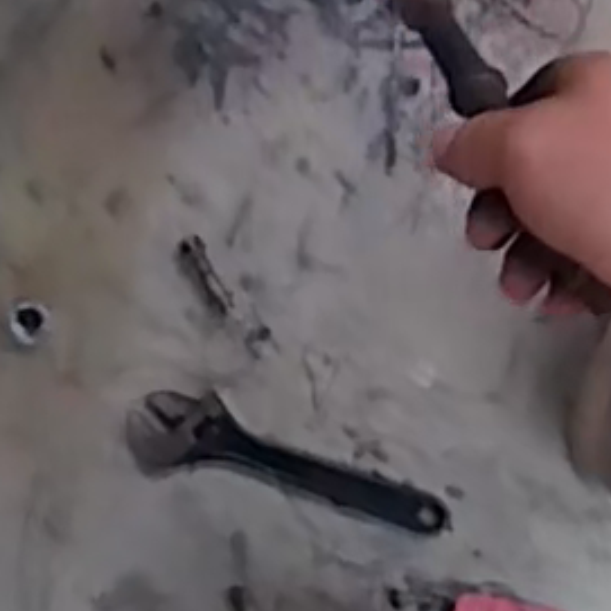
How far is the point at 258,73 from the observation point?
790mm

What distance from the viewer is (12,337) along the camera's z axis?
0.79 meters

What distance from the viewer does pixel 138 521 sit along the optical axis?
81.8 cm

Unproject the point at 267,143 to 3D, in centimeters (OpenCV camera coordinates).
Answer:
(-2.3, -9.6, 79.5)

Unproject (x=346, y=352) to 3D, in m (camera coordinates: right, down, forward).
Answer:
(0.025, 0.028, 0.815)

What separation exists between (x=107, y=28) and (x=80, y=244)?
12.7 centimetres

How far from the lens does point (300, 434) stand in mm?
820

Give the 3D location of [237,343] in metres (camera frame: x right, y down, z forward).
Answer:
(-0.040, 0.023, 0.809)

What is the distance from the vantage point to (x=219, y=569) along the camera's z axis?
82.7 centimetres

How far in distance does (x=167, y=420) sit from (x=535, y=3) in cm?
33.0

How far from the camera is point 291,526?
0.83 m

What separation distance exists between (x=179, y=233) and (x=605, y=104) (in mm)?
449

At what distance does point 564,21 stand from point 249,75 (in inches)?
7.54

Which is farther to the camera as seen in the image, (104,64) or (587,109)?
(104,64)

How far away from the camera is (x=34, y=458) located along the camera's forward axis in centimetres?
80.7

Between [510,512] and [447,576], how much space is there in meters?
0.06

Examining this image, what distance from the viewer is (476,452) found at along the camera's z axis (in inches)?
32.46

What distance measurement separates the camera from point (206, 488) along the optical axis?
2.686ft

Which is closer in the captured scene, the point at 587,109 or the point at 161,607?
the point at 587,109

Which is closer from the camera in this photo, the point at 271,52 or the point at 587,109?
the point at 587,109

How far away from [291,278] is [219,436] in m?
0.10
